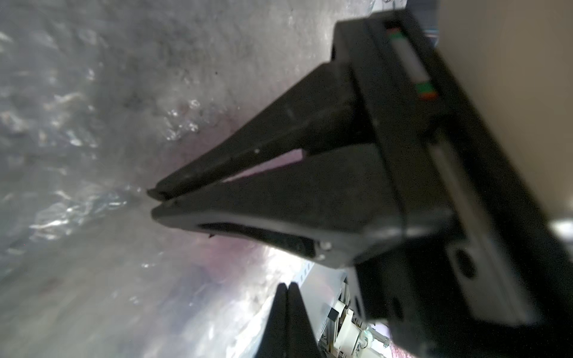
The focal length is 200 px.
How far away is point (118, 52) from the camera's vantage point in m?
0.07

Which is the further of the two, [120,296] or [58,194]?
[120,296]

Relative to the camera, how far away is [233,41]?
11.1cm

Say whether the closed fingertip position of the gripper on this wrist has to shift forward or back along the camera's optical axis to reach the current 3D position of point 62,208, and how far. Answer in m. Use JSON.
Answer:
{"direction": "back", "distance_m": 0.021}

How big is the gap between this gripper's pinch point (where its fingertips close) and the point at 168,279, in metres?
0.08

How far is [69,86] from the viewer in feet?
0.22

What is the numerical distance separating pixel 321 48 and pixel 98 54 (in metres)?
0.17

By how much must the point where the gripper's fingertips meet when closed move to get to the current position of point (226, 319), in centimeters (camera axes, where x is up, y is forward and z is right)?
(-7.1, 9.0, -5.5)

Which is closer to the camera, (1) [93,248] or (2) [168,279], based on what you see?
(1) [93,248]

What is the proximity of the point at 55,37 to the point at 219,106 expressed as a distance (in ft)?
0.21

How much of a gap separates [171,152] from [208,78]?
4.1cm

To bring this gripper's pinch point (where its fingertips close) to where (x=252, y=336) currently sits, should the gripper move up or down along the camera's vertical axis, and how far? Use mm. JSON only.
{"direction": "down", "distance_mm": 125}

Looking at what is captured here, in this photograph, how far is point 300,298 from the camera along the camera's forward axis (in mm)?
83

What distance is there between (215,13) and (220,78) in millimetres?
28

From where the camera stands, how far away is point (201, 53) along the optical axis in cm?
9.9

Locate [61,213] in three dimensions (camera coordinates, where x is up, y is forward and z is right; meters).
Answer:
(-0.012, 0.075, -0.084)

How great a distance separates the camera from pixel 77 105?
0.07 meters

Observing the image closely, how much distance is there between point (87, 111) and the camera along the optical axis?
7.3cm

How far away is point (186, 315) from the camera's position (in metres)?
0.14

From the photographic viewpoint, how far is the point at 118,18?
0.07 m

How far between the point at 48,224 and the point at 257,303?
0.20m

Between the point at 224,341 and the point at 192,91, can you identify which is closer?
the point at 192,91

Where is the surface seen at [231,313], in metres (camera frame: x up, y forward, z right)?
(-0.118, 0.188, -0.052)

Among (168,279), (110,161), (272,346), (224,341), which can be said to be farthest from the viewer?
(224,341)

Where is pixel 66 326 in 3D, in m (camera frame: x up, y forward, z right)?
(-0.059, 0.085, -0.094)

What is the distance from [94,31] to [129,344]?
0.14 m

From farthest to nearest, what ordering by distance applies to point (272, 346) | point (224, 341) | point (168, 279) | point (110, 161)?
point (224, 341) > point (168, 279) > point (110, 161) > point (272, 346)
